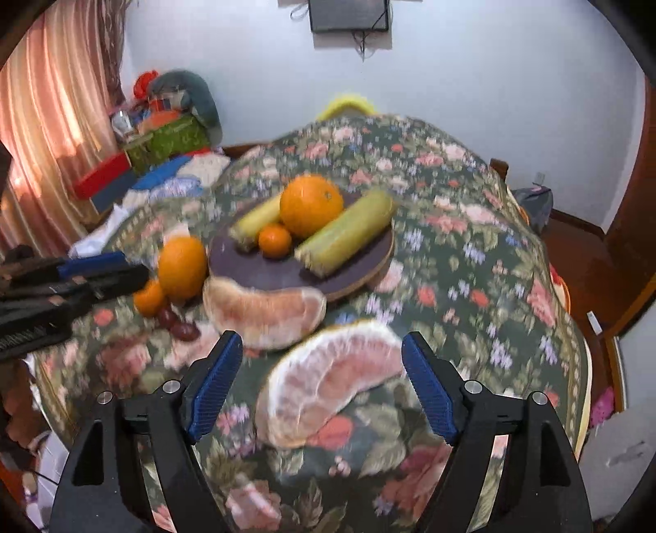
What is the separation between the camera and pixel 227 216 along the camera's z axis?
317 millimetres

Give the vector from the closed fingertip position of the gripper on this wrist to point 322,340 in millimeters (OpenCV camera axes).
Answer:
(0, 8, 32)

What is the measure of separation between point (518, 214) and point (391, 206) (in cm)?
34.9

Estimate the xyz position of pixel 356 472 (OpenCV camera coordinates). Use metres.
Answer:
(0.021, 0.118, 0.114)

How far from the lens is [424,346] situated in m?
0.094

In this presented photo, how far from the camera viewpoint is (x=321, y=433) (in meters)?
0.135

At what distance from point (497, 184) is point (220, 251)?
0.533 m

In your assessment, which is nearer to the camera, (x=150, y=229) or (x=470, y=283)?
(x=470, y=283)

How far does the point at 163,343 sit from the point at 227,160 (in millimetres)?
930

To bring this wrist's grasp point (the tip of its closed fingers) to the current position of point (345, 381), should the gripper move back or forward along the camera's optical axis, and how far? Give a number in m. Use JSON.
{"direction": "forward", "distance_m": 0.021}

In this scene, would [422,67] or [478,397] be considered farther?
[422,67]

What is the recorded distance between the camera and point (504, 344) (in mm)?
178

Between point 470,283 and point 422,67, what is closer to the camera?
point 470,283

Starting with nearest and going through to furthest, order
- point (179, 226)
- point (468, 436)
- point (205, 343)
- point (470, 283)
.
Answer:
point (468, 436), point (205, 343), point (470, 283), point (179, 226)

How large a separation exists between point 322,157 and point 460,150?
1.068 feet

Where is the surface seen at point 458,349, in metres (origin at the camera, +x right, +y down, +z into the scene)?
(0.107, 0.060, 0.169)

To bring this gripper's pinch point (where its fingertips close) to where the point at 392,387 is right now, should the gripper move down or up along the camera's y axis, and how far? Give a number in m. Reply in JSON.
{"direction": "down", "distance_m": 0.041}

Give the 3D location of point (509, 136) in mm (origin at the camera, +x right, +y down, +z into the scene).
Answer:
(1099, -791, 1008)

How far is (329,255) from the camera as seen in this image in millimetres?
211

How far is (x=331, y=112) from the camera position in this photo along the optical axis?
4.069ft

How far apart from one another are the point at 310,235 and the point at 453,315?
0.152 metres

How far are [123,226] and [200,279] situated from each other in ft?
1.081

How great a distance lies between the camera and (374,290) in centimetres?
21.7

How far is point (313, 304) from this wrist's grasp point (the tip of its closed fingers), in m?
0.040

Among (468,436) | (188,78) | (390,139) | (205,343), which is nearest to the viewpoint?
(468,436)

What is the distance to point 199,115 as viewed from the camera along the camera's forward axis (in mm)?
1277

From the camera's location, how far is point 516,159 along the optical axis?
109.0 cm
